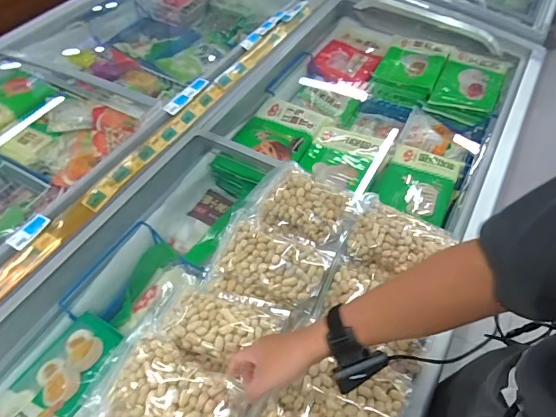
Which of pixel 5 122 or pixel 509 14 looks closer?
pixel 5 122

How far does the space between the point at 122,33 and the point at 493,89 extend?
146.8cm

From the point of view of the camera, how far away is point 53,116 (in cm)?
135.5

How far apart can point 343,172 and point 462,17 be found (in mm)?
748

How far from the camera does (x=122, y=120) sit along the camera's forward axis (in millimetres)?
1283

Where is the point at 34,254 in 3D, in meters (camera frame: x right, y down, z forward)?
(-0.476, 0.091, 0.876)

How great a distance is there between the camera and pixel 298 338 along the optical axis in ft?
1.676

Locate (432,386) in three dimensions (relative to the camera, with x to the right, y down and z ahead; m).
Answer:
(0.260, 0.301, 0.707)

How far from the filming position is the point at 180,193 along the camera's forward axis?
3.701 feet

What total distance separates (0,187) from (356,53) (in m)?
1.241

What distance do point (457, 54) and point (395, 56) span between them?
21.5 centimetres

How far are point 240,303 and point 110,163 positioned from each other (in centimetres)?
49.2

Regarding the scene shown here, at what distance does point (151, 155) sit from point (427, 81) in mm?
872

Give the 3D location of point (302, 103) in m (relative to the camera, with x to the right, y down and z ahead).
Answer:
(0.080, -0.339, 1.389)

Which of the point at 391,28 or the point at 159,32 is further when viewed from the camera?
the point at 159,32

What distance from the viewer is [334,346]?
488 mm

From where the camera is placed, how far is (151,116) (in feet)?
3.577

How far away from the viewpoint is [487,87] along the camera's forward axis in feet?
4.228

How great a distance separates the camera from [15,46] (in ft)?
5.008

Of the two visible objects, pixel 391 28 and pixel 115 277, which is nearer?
pixel 115 277

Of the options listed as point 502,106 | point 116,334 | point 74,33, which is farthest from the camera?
point 74,33

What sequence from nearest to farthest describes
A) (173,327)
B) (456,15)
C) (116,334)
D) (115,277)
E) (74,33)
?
(173,327) → (116,334) → (115,277) → (456,15) → (74,33)

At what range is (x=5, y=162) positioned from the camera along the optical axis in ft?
4.365
